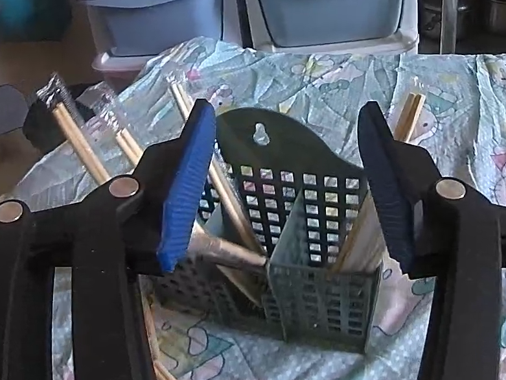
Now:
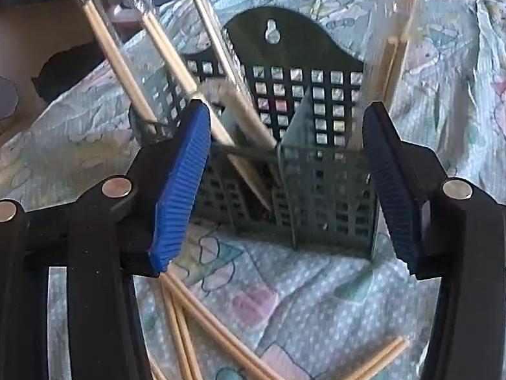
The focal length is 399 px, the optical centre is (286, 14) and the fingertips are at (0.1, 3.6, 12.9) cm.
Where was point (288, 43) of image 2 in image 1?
[278, 147]
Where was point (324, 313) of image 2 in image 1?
out of view
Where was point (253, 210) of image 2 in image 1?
[241, 306]
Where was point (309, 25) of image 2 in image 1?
[300, 128]
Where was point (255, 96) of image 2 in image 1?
[243, 194]
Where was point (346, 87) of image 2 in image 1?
[341, 190]
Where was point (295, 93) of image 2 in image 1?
[286, 193]
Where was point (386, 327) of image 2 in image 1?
out of view
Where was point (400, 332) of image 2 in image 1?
out of view
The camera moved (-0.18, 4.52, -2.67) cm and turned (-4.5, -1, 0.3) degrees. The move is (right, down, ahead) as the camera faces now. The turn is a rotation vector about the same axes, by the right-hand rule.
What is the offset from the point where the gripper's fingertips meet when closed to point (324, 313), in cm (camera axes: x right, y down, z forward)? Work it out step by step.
Same point in image 1: out of view, so can't triangulate
Depth ≈ 20.6 cm
Right of the camera ≈ 2.5 cm
Down from the camera ≈ 19.6 cm
From the fingertips = (right, down, depth) - fingertips = (2.5, 19.6, 20.6) - (0.1, 3.6, 12.9) = (2.4, 16.0, 7.7) cm
Between the fingers? no
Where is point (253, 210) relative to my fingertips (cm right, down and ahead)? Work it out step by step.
Same point in image 1: (241, 306)
Lens distortion: too large to triangulate
Depth ≈ 26.9 cm
Right of the camera ≈ -2.5 cm
Down from the camera ≈ 14.5 cm
From the fingertips = (right, down, depth) - fingertips = (-2.5, 14.5, 26.9) - (0.1, 3.6, 12.9) = (-2.6, 10.9, 14.0) cm
Between the fingers? no
